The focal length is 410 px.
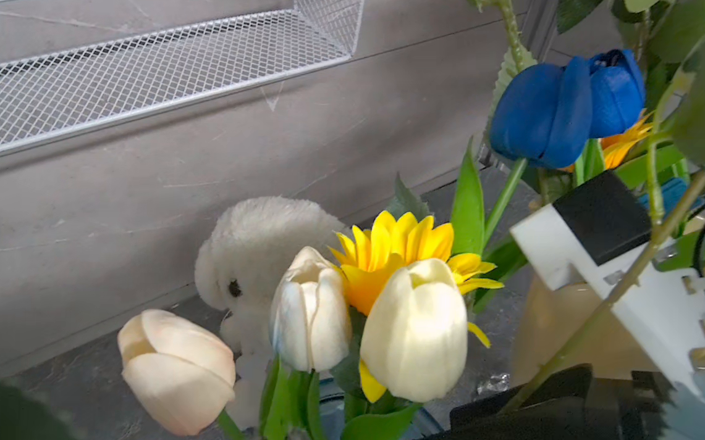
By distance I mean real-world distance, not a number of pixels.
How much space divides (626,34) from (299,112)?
1.015ft

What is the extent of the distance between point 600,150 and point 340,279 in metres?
0.203

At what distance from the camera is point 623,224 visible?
0.187 m

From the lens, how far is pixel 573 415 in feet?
0.504

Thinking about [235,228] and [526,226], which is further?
[235,228]

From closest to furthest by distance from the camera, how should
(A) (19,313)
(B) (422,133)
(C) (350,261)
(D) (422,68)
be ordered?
(C) (350,261) < (A) (19,313) < (D) (422,68) < (B) (422,133)

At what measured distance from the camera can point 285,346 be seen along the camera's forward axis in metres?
0.158

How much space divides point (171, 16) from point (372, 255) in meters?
0.301

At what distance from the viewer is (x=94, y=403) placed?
39.1 centimetres

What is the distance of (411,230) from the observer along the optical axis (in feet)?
0.676

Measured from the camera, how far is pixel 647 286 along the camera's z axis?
0.619 feet

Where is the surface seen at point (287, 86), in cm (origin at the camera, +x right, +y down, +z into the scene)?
(-7.9, -14.5, 47.9)

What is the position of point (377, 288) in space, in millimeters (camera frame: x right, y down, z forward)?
(8, 25, 169)

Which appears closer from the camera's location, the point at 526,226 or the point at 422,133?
the point at 526,226

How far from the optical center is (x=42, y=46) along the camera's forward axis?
0.989ft

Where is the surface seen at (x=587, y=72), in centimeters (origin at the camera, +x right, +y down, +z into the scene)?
(8.8, -5.3, 18.1)

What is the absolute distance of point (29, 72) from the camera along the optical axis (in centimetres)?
28.3

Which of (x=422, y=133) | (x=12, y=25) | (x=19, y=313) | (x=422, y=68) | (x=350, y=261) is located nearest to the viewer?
(x=350, y=261)

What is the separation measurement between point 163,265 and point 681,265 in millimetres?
481

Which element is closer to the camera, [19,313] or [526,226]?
[526,226]

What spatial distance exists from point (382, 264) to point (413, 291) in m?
0.056

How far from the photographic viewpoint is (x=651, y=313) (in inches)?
7.34

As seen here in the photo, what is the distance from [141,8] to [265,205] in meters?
0.201
